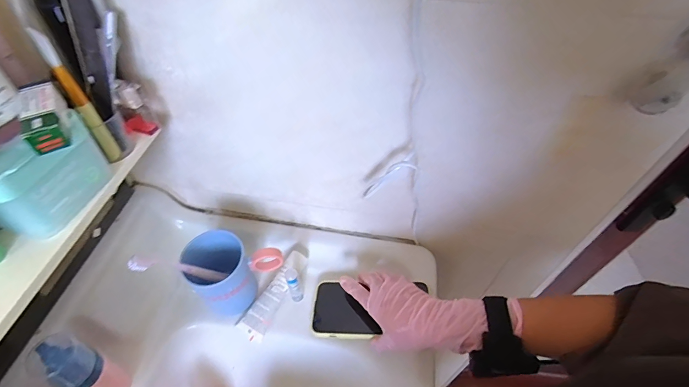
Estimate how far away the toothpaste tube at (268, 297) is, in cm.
52.7
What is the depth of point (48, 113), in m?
0.28
